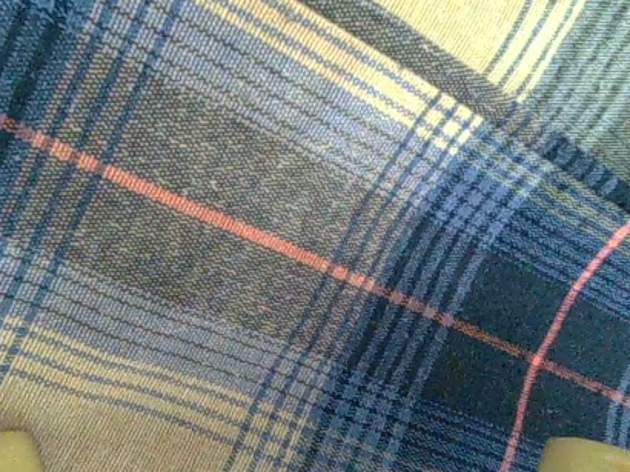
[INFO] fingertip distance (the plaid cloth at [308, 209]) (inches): 1.6
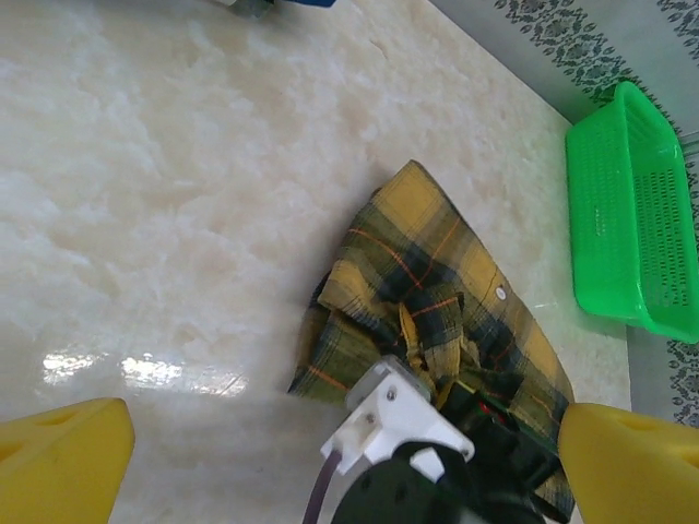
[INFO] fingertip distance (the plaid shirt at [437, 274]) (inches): 11.7
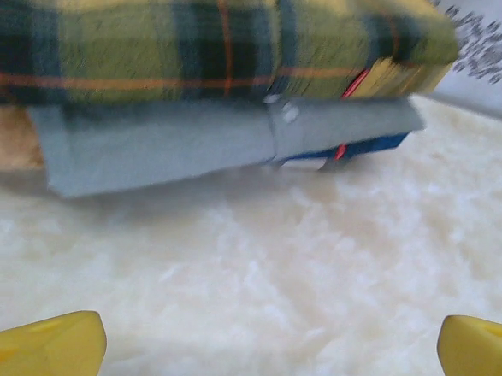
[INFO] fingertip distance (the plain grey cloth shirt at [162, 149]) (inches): 5.4
